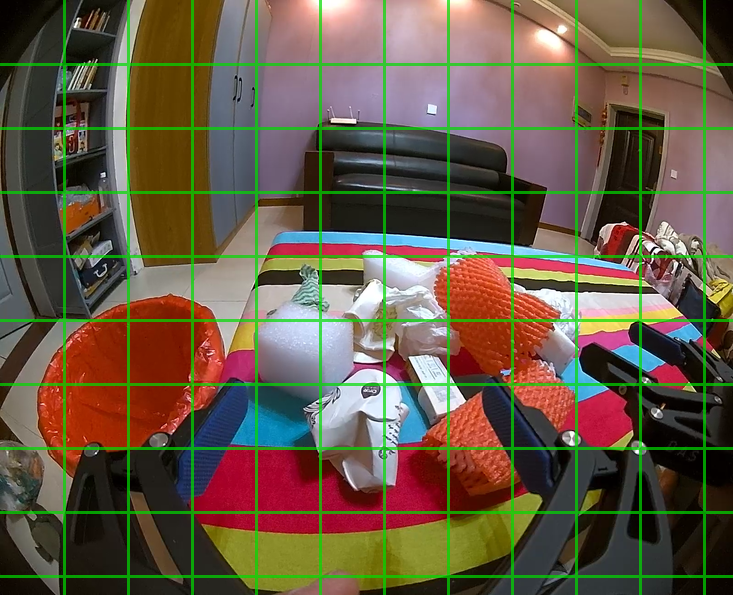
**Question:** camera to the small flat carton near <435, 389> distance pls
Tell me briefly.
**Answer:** Its depth is about 0.23 meters.

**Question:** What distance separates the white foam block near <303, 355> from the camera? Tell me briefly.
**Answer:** Close to 0.20 meters.

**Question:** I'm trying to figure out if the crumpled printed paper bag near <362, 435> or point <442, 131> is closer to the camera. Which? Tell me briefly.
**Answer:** The crumpled printed paper bag near <362, 435> is closer to the camera.

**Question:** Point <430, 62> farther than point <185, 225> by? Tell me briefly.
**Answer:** Point <430, 62> is farther by 0.59 meters.

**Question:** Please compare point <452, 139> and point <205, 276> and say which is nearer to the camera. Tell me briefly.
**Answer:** Point <205, 276>.

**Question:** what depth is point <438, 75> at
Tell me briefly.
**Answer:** I'd say 1.88 meters.

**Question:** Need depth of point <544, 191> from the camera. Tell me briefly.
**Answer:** 1.81 meters, roughly.

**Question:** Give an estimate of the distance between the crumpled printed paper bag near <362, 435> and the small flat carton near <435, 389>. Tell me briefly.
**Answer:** I'd say 0.09 meters.

